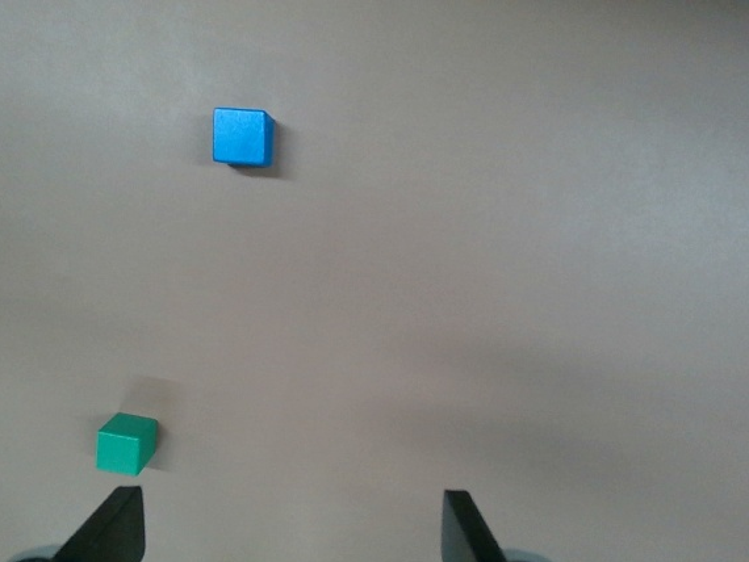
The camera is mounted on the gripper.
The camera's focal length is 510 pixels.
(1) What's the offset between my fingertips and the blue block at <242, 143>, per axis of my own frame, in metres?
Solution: left: 0.071 meters, then up: 0.186 meters, then forward: 0.343 meters
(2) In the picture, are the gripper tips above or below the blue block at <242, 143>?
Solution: below
